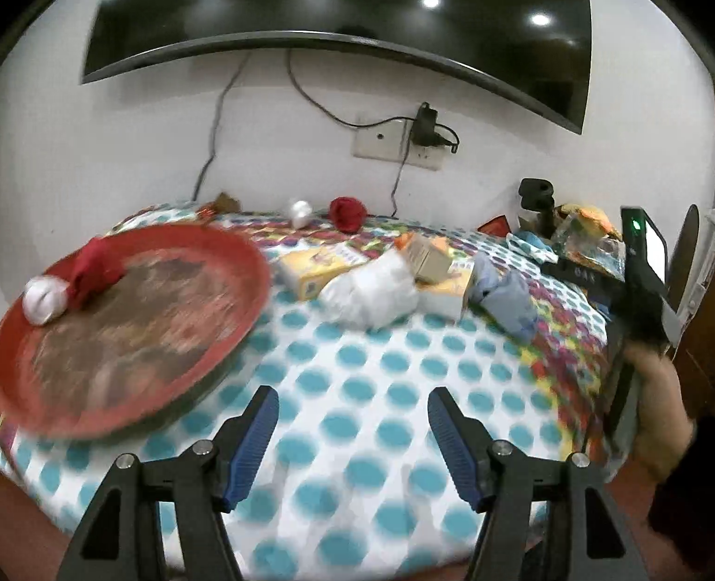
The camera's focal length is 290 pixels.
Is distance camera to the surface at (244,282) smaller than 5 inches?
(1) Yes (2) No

(2)

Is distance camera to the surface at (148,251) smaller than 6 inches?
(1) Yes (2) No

(2)

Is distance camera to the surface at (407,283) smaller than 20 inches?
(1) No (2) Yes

(2)

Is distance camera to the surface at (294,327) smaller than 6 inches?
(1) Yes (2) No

(2)

